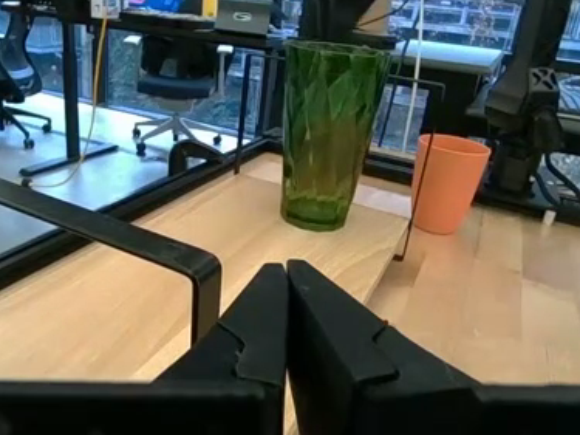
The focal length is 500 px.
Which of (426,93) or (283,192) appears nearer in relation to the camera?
(283,192)

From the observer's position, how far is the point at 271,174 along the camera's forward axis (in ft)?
2.385

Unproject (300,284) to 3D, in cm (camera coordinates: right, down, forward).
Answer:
(0.2, 1.2, 9.1)

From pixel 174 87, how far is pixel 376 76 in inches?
125.20

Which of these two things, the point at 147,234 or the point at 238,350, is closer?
the point at 238,350

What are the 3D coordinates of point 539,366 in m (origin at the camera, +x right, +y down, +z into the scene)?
(0.194, 0.116, 0.417)

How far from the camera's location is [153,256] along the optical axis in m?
0.118

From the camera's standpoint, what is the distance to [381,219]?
51.5cm

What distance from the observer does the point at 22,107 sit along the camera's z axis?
3.503 m

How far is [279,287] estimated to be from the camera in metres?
0.090

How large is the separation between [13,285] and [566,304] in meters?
0.507

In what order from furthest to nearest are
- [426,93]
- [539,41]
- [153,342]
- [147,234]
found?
[426,93], [539,41], [153,342], [147,234]

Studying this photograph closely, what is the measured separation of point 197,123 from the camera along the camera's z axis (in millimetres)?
3541

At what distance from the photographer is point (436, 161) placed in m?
0.586

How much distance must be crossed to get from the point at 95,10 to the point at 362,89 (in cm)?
232.3

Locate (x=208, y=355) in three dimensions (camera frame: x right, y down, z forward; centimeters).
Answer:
(-1.1, 1.8, 6.5)

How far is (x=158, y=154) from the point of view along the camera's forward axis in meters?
3.480

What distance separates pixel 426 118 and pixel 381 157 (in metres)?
0.324

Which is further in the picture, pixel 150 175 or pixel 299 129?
pixel 150 175

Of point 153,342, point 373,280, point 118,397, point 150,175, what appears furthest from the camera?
point 150,175

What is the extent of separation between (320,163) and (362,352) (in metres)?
0.378

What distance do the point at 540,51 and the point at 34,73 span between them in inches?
137.70

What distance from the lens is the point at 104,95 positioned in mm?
3554
